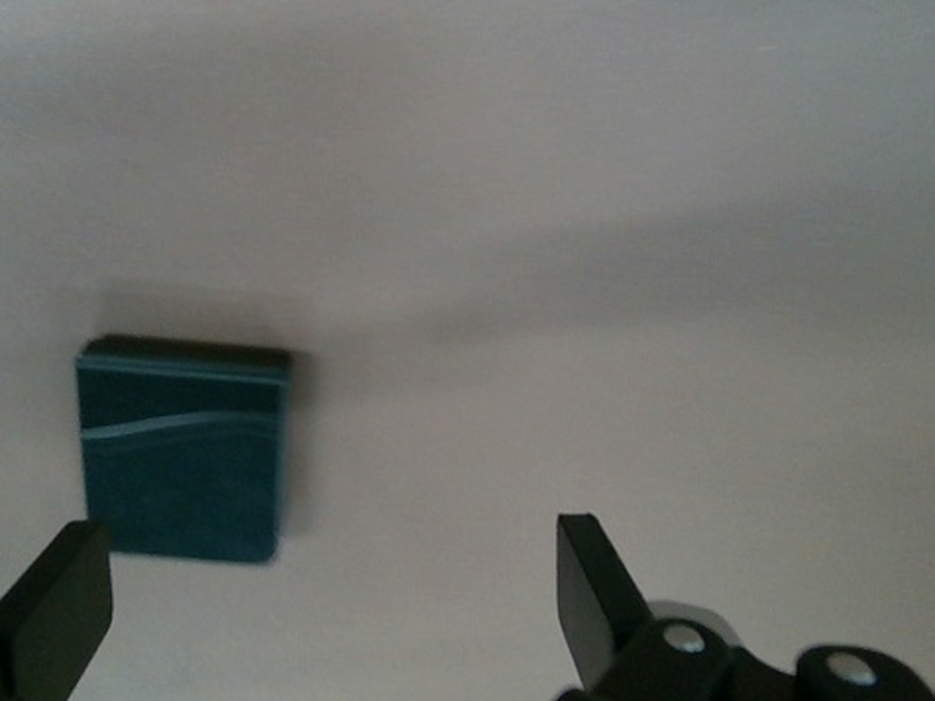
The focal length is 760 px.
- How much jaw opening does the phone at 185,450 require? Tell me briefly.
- Side to side, the width of the phone at 185,450 is about 70 mm.
